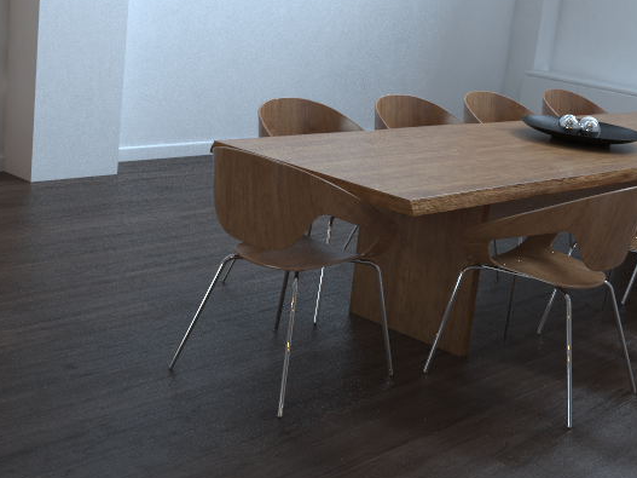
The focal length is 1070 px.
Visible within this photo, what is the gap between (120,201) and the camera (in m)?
6.03

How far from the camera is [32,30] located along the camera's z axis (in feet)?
19.8

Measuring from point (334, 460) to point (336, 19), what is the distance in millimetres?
5408

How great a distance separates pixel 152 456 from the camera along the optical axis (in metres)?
3.19

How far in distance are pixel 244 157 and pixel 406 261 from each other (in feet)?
3.68

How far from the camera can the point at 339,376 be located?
3920 mm

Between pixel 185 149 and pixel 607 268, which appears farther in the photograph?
pixel 185 149

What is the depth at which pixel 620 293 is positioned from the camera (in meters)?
5.34

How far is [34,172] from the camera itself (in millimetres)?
6235

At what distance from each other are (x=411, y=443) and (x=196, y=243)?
87.5 inches

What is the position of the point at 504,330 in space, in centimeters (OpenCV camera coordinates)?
(77, 38, 443)

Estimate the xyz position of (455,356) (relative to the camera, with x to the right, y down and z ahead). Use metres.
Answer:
(0.54, 0.46, 4.25)

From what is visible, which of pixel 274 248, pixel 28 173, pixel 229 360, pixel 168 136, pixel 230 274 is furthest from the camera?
pixel 168 136

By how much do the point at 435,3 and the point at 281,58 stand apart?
72.3 inches

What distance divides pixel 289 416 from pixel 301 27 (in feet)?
15.9

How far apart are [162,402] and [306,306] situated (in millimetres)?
1192

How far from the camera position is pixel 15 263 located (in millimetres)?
4785

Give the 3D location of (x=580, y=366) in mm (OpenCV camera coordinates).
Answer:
(1054, 510, 4288)

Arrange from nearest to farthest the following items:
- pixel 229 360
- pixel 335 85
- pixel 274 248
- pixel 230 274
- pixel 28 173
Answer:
pixel 274 248 < pixel 229 360 < pixel 230 274 < pixel 28 173 < pixel 335 85

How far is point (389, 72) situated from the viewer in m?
8.78

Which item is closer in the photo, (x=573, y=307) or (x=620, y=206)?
(x=620, y=206)

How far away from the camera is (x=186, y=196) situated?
6300mm

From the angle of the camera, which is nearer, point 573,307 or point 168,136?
point 573,307
